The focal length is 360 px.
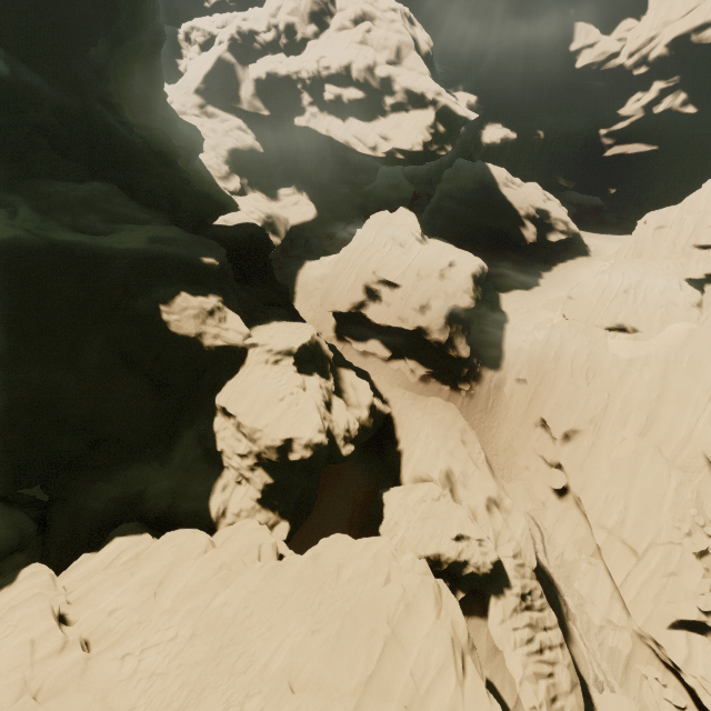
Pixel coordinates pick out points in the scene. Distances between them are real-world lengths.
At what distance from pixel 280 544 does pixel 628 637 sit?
874 inches

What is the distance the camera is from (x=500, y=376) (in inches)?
1357

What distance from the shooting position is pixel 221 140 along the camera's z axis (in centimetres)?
4572

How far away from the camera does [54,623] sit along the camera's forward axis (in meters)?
10.5

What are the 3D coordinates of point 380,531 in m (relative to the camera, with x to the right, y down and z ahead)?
(1.25, 8.82, 17.80)

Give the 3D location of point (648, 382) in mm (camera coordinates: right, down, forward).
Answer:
(21911, 2037, 26609)

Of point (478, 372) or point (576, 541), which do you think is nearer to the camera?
point (576, 541)

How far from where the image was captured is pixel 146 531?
15.0 m

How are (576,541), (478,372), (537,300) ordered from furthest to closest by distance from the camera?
1. (537,300)
2. (478,372)
3. (576,541)

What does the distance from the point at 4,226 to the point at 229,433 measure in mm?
14836

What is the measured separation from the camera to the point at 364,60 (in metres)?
43.9

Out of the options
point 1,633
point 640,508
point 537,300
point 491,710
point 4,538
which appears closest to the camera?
point 1,633

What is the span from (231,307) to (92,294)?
6.75 metres

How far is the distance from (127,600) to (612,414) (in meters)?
30.2

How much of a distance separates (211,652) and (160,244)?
18729mm

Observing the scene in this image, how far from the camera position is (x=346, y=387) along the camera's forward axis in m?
21.7

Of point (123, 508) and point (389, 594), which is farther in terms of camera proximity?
point (123, 508)

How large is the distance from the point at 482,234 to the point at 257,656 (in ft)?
167

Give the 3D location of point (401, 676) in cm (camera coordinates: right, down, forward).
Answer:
(152, 1060, 1176)

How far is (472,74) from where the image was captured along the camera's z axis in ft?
231

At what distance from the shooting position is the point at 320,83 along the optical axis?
4641 centimetres

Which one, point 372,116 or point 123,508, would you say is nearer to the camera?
point 123,508

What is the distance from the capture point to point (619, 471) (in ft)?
78.7
